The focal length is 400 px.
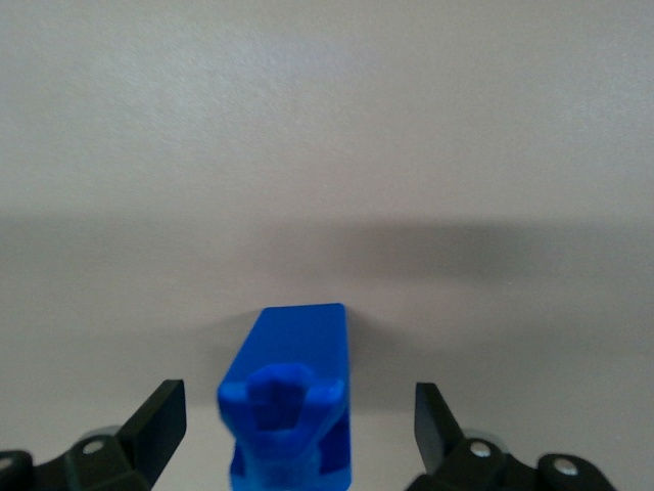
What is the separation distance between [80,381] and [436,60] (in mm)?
265

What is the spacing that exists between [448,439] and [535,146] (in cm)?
15.3

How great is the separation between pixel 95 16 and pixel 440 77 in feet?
0.560

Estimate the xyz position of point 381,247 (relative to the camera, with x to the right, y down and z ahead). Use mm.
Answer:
(26, 0, 209)

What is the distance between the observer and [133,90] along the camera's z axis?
196mm

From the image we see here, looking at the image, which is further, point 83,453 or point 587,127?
point 587,127

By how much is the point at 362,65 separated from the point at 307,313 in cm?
12.7

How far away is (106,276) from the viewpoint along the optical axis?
0.217m

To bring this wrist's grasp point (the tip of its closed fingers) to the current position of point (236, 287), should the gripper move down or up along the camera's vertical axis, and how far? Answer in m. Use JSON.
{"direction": "up", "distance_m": 0.030}

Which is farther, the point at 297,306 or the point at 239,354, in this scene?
the point at 297,306

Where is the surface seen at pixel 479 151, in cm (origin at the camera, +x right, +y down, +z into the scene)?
(7.4, -4.7, 19.7)

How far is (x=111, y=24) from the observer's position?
0.625ft

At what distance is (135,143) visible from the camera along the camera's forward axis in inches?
7.94

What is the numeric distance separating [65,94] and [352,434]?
24.2 centimetres

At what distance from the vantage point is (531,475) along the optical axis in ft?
0.315

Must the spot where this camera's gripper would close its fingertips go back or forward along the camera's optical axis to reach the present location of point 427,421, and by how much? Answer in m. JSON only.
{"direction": "back", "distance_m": 0.033}

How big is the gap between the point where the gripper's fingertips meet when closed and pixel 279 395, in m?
0.014

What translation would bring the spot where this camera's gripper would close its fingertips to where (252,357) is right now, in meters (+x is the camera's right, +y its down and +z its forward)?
(-0.023, -0.007, 0.007)

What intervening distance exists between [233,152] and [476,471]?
17.1 cm

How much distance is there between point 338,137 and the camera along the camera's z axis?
0.198 m

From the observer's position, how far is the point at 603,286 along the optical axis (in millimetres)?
209

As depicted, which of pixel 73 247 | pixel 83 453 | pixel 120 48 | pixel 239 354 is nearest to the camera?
pixel 83 453

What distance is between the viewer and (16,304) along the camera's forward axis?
0.729ft

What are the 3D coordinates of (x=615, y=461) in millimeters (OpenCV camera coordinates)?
(168, 127, 231)

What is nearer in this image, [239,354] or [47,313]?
[239,354]

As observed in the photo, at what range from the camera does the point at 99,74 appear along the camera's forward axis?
0.195 metres

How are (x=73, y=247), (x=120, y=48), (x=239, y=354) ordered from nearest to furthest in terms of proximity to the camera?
(x=239, y=354)
(x=120, y=48)
(x=73, y=247)
